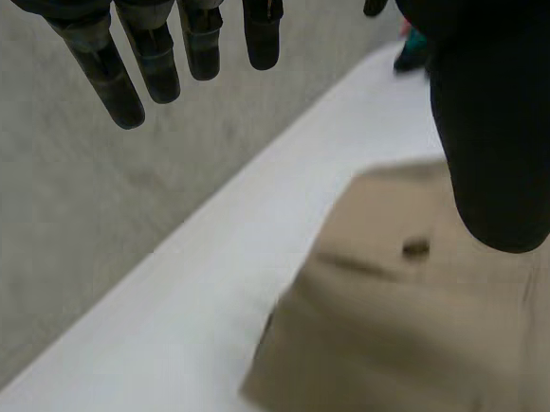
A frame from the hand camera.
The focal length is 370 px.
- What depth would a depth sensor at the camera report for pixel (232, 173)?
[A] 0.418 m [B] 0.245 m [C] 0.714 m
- [C]
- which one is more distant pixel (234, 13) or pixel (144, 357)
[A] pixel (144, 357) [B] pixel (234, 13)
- [B]
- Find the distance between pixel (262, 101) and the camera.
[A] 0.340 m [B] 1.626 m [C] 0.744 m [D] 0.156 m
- [C]
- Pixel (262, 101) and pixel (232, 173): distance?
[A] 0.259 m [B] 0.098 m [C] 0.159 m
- [C]
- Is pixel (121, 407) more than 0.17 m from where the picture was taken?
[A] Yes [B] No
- [A]
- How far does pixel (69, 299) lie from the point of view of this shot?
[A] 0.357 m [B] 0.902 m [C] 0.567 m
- [C]
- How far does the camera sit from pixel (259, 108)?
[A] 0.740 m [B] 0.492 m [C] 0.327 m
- [A]
